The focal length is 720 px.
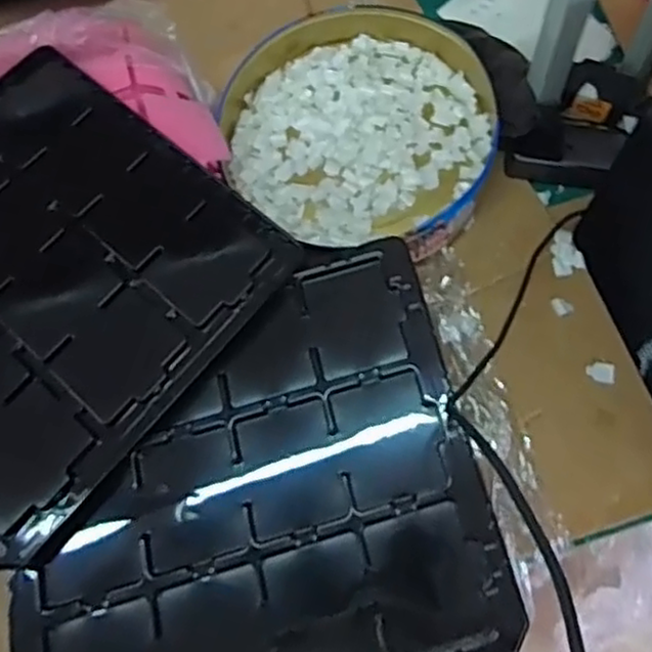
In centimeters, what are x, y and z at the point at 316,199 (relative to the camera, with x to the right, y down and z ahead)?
(-0.9, -14.4, 78.5)

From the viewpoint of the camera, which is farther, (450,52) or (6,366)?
(450,52)

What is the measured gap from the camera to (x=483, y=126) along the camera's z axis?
0.784 metres

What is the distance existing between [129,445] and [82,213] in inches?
8.51

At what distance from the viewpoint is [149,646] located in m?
0.613

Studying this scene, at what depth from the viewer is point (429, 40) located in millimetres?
802

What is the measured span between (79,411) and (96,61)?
1.167 feet

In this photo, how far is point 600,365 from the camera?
74.4 centimetres

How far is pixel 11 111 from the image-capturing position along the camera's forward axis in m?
0.720

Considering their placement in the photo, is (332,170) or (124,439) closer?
(124,439)

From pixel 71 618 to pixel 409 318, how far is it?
345 millimetres

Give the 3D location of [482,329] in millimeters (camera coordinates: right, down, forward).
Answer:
(165, -3, 762)

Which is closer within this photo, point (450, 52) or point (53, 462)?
point (53, 462)

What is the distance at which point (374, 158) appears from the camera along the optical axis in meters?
0.782

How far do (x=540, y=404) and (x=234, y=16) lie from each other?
0.596 m

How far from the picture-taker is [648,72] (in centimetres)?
73.5

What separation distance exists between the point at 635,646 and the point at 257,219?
1.003 meters

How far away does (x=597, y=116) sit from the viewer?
0.771 metres

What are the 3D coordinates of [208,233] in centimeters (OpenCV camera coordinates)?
(-10.8, -9.0, 67.4)

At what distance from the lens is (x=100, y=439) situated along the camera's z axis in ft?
2.082

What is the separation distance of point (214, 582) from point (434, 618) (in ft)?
0.975
